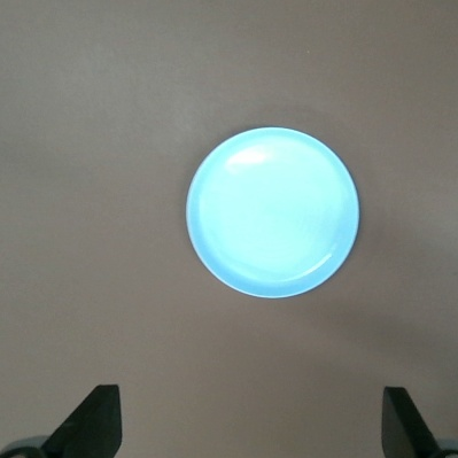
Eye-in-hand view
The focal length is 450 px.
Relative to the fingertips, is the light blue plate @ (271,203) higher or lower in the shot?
higher
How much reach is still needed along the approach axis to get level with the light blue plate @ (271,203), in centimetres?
34.0 centimetres
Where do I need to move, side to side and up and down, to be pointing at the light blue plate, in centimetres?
right 0.1 centimetres, then up 7.7 centimetres
